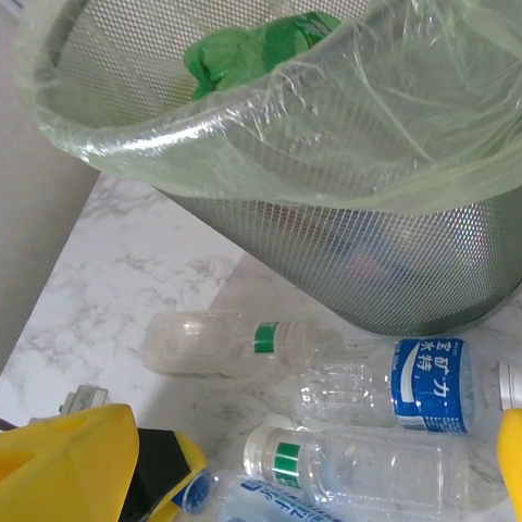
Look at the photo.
Query: Is it wrong to say that the green bottle near [230, 59] sits left of the white cap near [517, 377] from the camera's point of view?
Result: no
Query: Suppose you tipped the photo onto its side so its top edge faced right. Which of the green bottle near [230, 59] or the white-capped bottle near [367, 473] would sit nearer the right edge?
Result: the green bottle
Query: Which side of the white cap near [517, 377] is the inner side, facing the green bottle near [230, 59], in the image, right or left?
Result: left
Query: A crop window starts centred on the image; to move it farther from the white-capped bottle near [367, 473], should it slide left or right?
Result: left
